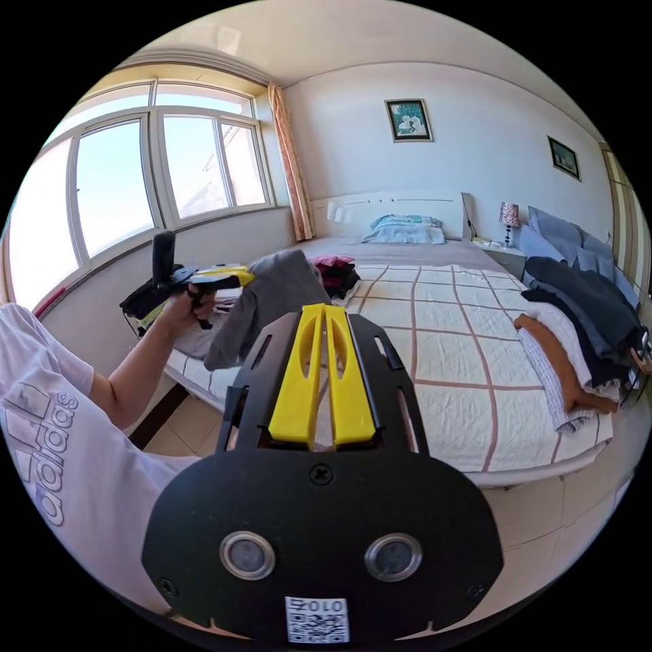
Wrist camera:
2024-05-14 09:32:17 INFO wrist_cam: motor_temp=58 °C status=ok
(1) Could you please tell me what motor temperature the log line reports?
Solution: The log line reports a motor temperature of 58 °C.
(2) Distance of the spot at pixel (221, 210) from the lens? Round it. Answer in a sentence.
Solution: The spot at pixel (221, 210) lies at roughly 6 ft from the camera.
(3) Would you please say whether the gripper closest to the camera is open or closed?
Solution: It looks closed.
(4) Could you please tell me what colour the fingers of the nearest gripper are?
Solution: The fingers of the nearest gripper are yellow.
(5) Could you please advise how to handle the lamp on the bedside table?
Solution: Hold it gently by its base.
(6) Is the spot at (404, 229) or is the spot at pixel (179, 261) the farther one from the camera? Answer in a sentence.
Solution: Of the spot at (404, 229) and the spot at pixel (179, 261), the one sitting further away is the spot at (404, 229).
